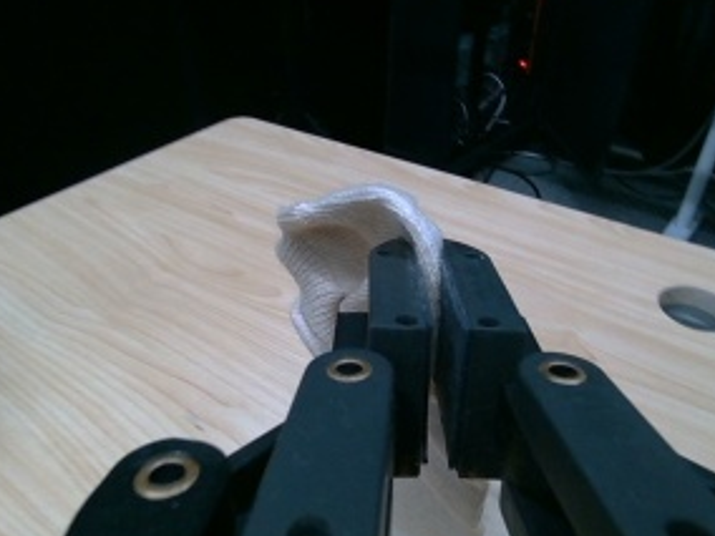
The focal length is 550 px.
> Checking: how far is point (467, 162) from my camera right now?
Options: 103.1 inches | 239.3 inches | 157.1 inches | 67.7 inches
67.7 inches
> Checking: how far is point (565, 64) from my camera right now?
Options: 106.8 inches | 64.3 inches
64.3 inches
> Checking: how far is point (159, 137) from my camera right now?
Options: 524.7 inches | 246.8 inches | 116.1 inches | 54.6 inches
54.6 inches
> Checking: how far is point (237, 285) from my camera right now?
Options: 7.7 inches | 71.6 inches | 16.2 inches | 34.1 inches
16.2 inches
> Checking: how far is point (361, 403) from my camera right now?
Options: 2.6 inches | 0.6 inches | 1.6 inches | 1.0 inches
2.6 inches
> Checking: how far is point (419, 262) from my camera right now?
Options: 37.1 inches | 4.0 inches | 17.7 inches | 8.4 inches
4.0 inches
